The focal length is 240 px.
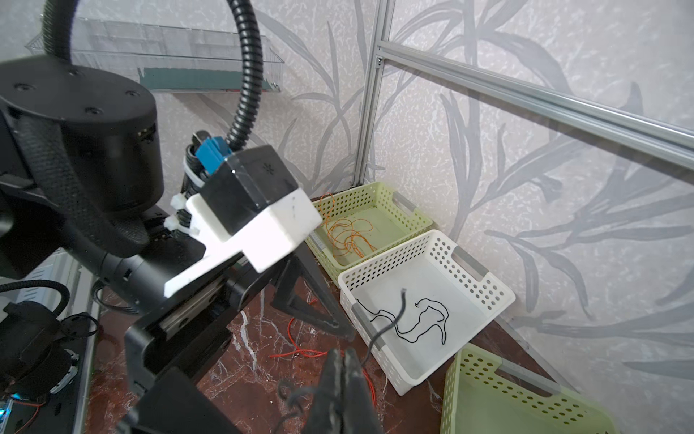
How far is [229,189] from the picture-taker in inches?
3.95

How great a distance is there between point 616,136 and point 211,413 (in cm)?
49.9

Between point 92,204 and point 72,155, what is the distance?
27 mm

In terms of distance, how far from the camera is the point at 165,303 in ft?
0.420

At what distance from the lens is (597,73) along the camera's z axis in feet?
1.137

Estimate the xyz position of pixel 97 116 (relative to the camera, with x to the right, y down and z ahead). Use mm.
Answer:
(-115, -46, 117)

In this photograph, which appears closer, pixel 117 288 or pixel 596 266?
pixel 117 288

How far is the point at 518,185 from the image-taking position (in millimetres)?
470

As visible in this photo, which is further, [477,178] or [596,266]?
[477,178]

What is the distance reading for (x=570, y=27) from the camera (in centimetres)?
35.9

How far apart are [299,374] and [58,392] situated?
35.6 centimetres

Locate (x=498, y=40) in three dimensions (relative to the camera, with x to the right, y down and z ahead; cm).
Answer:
(28.9, -29.8, 43.7)

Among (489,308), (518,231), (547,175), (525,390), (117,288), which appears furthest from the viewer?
(489,308)

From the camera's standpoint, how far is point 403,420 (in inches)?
15.22

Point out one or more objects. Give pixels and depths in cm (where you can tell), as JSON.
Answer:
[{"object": "orange cable", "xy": [349, 237]}, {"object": "white basket", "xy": [424, 270], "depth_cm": 60.1}, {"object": "thin black cable", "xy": [403, 306]}]

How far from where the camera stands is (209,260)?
0.393 ft

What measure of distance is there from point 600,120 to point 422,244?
14.25 inches

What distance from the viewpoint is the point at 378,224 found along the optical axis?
0.717m
